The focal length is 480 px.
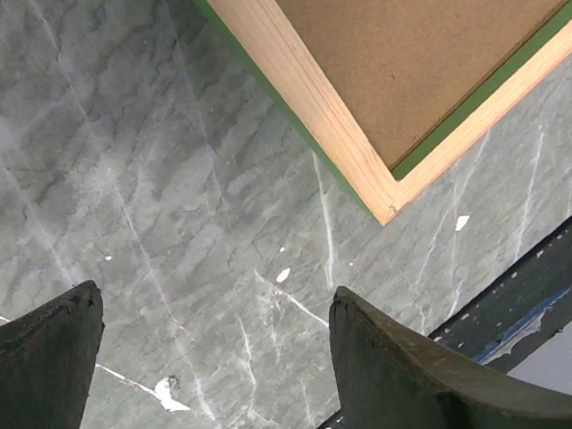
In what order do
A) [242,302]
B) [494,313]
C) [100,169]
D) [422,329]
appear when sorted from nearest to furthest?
[100,169], [242,302], [422,329], [494,313]

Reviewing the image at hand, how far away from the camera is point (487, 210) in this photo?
10.72 inches

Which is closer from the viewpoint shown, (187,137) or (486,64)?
(187,137)

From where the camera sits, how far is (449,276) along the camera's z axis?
290mm

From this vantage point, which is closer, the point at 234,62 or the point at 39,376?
the point at 39,376

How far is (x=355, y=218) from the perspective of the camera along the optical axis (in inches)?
8.96

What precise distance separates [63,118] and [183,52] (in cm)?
4.2

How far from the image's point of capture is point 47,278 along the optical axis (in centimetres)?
16.6

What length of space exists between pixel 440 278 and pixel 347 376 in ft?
0.589

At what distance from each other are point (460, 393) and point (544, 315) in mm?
343

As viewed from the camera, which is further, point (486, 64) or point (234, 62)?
point (486, 64)

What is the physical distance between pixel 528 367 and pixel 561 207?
0.565ft

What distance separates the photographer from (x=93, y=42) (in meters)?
0.136

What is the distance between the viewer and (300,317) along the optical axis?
0.808 ft

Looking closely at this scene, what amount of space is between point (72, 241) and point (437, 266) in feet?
0.648

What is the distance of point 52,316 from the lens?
0.342 feet

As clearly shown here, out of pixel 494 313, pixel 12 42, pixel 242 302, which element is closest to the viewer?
pixel 12 42

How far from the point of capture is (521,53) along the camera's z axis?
0.200 metres

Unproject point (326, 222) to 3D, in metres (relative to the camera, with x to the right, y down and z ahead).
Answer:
(0.017, 0.004, 0.219)

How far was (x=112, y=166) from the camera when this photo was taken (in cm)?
15.7

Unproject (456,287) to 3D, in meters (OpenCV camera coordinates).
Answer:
(0.101, 0.044, 0.300)

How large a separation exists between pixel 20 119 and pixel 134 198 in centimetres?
4.6

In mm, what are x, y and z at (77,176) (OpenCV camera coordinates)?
(-68, -13, 153)
